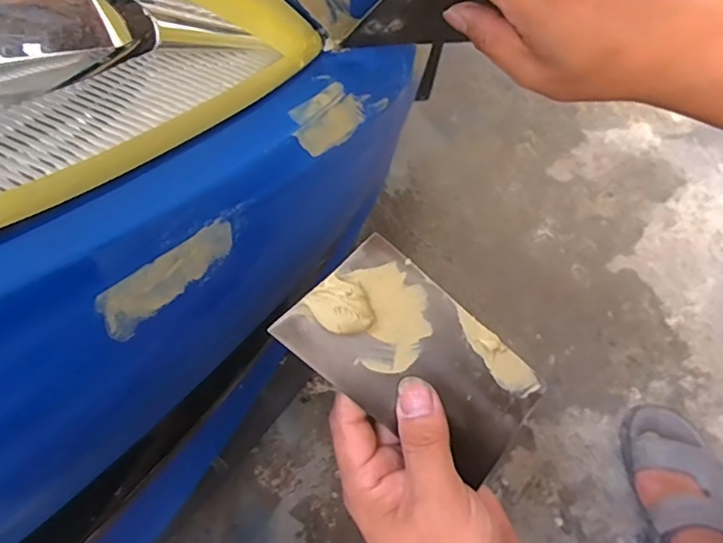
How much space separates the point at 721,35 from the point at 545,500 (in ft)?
1.918

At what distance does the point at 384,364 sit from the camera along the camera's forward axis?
0.908 ft

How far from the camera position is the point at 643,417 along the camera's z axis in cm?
73.1

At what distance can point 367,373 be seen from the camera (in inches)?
10.78

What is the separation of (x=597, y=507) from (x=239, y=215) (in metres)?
0.649

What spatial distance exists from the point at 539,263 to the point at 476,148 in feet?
0.784

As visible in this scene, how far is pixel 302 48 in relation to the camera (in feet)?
0.973

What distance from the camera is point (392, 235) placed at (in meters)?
0.877

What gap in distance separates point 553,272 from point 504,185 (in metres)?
0.172

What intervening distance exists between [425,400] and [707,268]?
0.815 metres

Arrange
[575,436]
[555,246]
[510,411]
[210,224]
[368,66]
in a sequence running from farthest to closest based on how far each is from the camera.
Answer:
[555,246]
[575,436]
[368,66]
[510,411]
[210,224]

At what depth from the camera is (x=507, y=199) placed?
0.920 meters

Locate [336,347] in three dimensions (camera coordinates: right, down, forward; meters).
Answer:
(-0.013, 0.038, 0.269)

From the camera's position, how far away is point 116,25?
267 millimetres

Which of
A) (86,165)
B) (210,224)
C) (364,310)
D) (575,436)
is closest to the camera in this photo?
(86,165)

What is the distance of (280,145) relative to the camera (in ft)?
0.883

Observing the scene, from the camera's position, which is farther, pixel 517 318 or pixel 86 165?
pixel 517 318

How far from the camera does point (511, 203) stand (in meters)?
0.916

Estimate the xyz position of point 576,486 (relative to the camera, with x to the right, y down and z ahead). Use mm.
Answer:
(264, 267, 712)

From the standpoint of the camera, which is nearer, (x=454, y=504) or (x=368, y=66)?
(x=454, y=504)

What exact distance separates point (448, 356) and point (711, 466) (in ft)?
1.848

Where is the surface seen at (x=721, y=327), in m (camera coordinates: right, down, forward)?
(0.515, 0.080, 0.850)

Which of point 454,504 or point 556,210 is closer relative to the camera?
point 454,504
